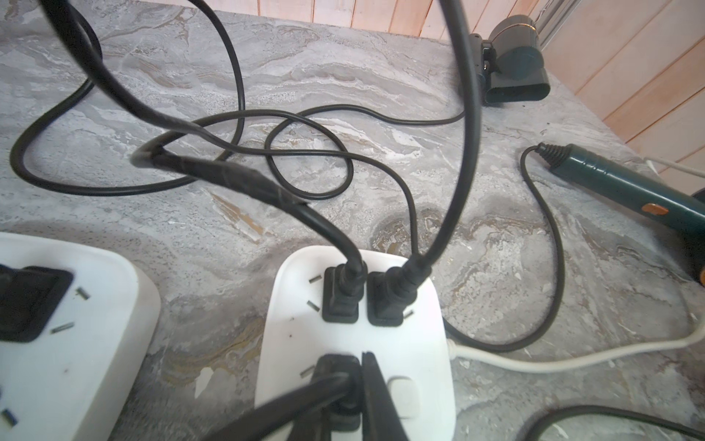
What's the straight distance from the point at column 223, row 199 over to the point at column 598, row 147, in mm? 499 mm.
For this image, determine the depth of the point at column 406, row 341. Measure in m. 0.125 m.
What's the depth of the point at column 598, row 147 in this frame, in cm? 35.9 cm.
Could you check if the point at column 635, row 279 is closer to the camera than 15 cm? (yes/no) No.
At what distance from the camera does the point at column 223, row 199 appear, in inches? 6.9 in.
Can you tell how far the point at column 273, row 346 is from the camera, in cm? 11.3 cm.
